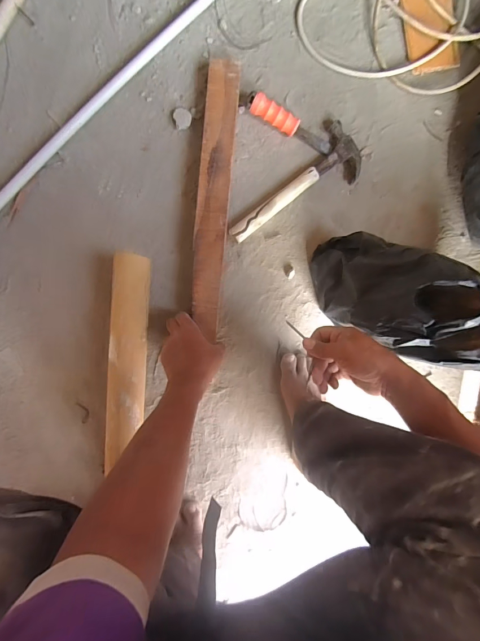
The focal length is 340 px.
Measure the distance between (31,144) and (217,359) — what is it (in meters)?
0.479

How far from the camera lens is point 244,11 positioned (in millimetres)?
581

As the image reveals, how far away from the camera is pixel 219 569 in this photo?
642 millimetres

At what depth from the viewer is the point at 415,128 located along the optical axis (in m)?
0.636

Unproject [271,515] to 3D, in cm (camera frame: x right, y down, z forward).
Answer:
(6.1, 37.7, 65.9)

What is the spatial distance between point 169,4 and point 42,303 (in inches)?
21.62

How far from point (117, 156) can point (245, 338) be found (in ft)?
1.288

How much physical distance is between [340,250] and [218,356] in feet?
0.916

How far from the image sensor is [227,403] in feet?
2.127

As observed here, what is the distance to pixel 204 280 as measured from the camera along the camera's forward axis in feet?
1.935

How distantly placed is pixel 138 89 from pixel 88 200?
208 mm

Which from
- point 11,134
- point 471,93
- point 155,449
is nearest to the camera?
point 155,449

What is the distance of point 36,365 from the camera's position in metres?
0.606

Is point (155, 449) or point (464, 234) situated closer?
point (155, 449)

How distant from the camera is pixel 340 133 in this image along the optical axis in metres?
0.603

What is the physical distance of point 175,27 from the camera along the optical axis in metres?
0.577

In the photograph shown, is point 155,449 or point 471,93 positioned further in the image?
point 471,93

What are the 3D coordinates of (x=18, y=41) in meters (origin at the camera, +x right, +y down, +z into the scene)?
(-0.354, -0.447, 0.545)

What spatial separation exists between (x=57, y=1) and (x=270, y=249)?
1.711ft

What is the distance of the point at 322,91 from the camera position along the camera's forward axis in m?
0.615

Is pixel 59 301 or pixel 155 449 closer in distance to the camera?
pixel 155 449

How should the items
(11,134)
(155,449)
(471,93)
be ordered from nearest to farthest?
1. (155,449)
2. (11,134)
3. (471,93)

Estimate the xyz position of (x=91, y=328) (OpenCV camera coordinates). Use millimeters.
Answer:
(-266, 15, 607)
